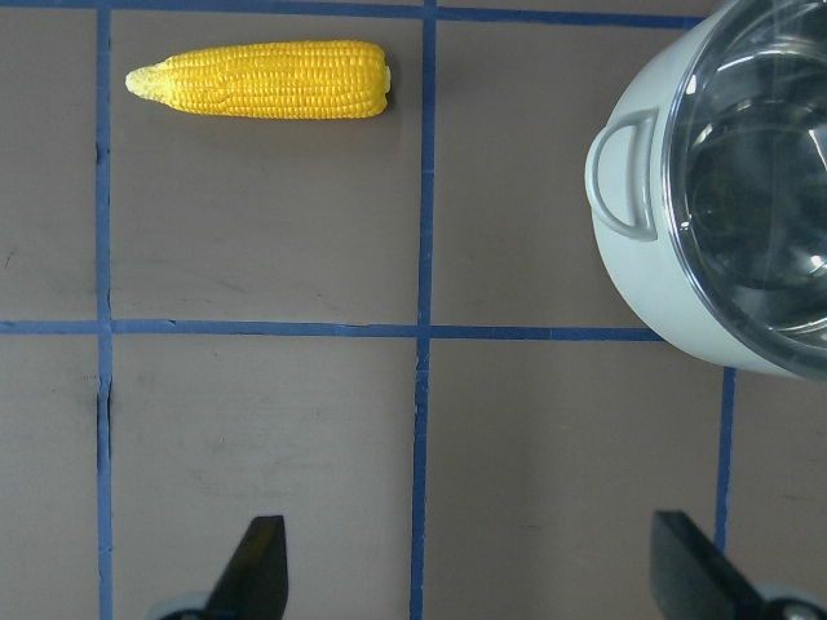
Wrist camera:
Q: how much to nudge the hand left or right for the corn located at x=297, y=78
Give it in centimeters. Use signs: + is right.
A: -9.2
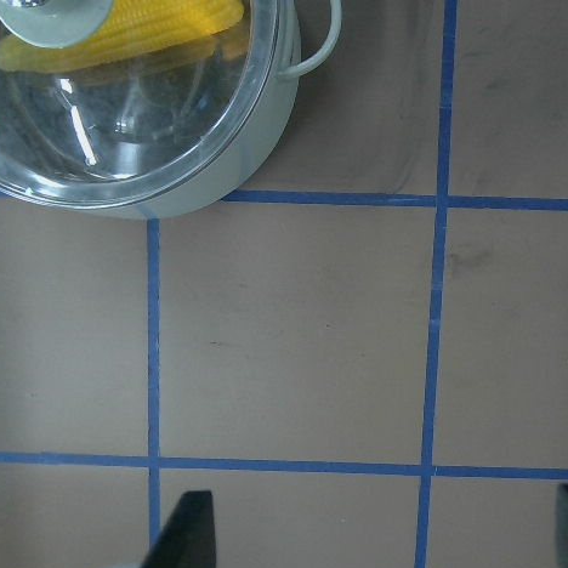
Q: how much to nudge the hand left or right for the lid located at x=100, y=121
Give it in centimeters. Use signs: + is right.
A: -19.1
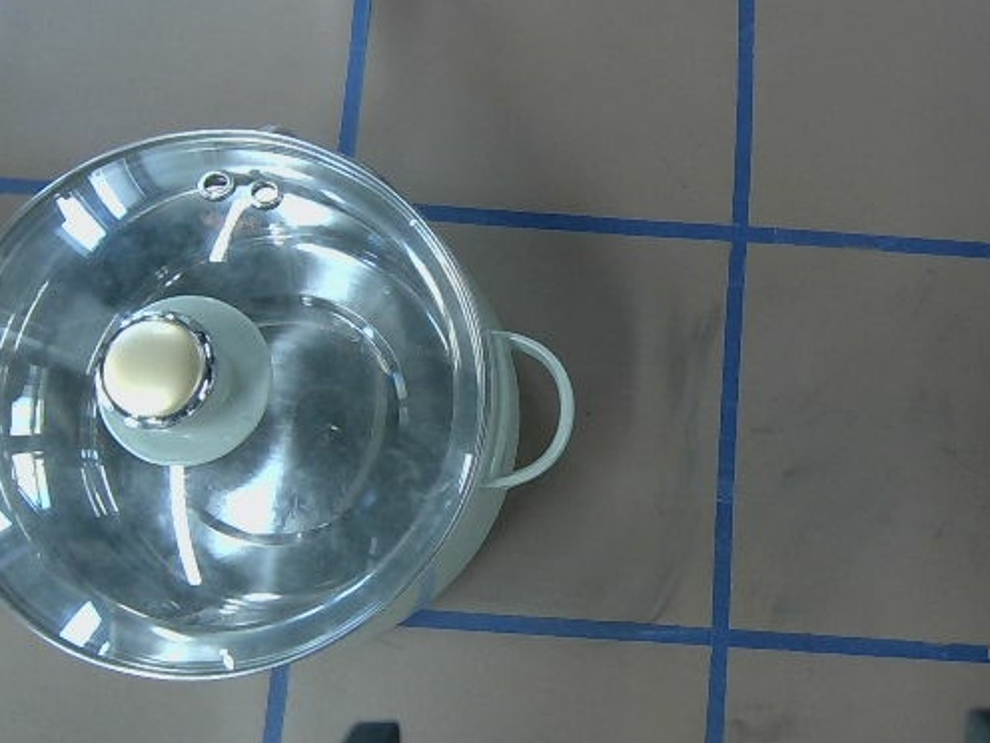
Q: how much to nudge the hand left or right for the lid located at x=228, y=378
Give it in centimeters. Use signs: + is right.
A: -16.2
